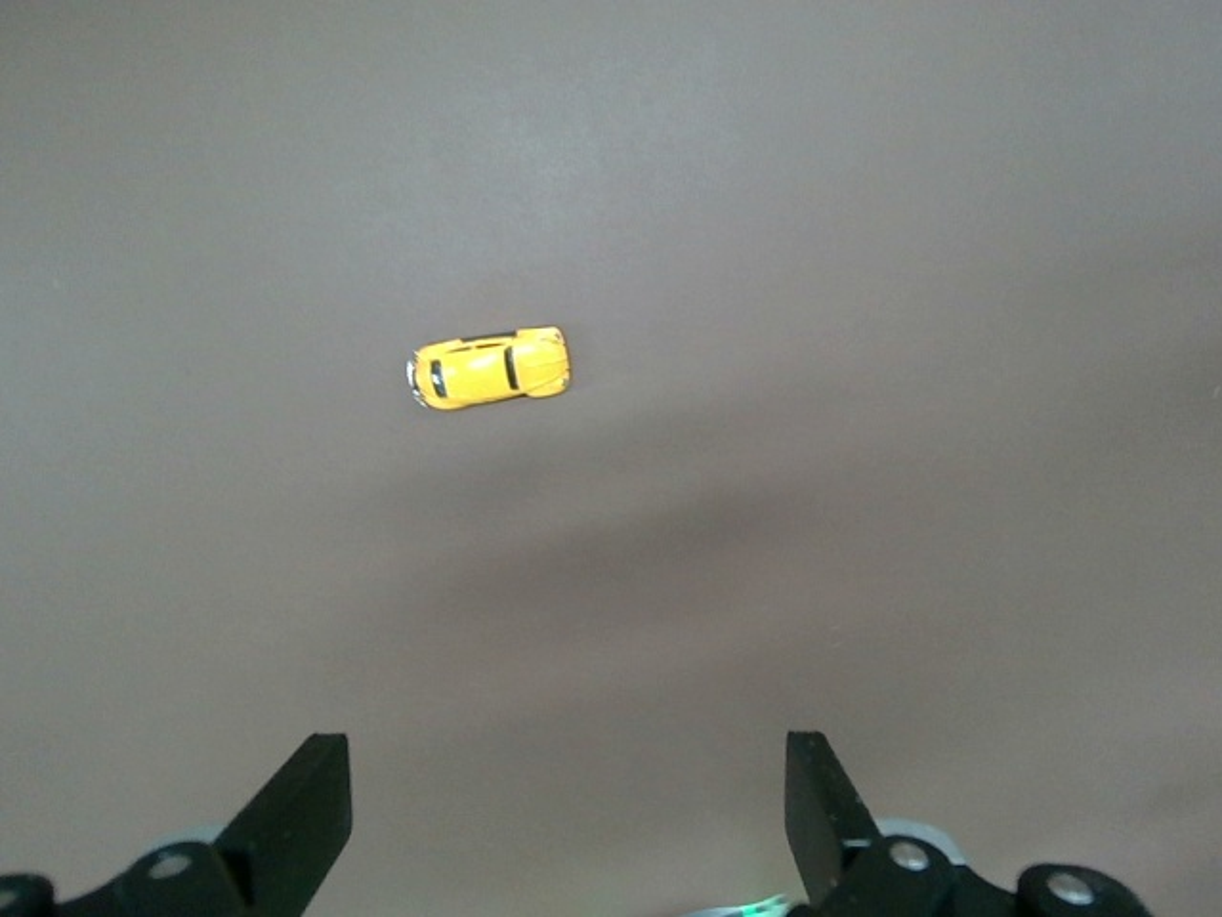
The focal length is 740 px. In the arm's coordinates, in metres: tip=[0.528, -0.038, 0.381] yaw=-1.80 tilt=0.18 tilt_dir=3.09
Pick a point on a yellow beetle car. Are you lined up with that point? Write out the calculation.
Yellow beetle car: at (455, 373)
Where the gripper would land: (583, 410)
Offset right in the picture ≈ -0.087 m
Offset up in the picture ≈ 0.033 m
Picture right, in the arm's axes = (cos(yaw), sin(yaw)) = (cos(-1.80), sin(-1.80)) = (-0.227, -0.974)
Picture up, in the arm's axes = (-sin(yaw), cos(yaw)) = (0.974, -0.227)
Move = offset right · picture right + offset up · picture up = -0.087 · (-0.227, -0.974) + 0.033 · (0.974, -0.227) = (0.052, 0.077) m
Goal = tip + move = (0.528, -0.038) + (0.052, 0.077) = (0.580, 0.039) m
Length of the move = √(0.052² + 0.077²) = 0.093 m
Lined up (within 0.02 m)? 0.093 ≥ 0.02, so no
